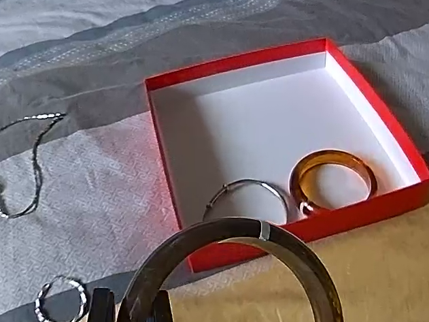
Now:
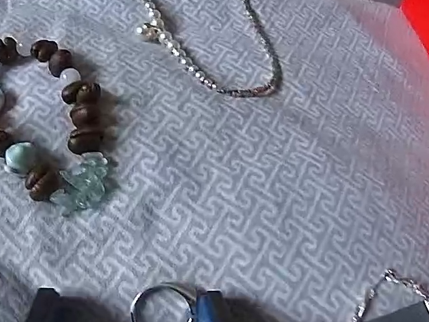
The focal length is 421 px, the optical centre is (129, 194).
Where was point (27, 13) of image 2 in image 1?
out of view
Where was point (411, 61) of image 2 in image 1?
[132, 154]
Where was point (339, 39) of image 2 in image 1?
[82, 163]
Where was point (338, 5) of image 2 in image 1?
[90, 139]
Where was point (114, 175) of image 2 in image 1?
out of view
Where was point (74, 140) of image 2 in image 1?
out of view
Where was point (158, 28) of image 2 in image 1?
out of view
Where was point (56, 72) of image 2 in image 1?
out of view
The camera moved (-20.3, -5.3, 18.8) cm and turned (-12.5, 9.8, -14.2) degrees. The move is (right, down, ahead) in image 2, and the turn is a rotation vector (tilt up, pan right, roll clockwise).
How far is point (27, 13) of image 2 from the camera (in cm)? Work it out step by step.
In image 1: out of view, so can't triangulate
Estimated depth ≈ 17.9 cm
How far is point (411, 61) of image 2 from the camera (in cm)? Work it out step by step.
In image 1: (132, 154)
Lens distortion: too large to triangulate
Estimated depth ≈ 19.0 cm
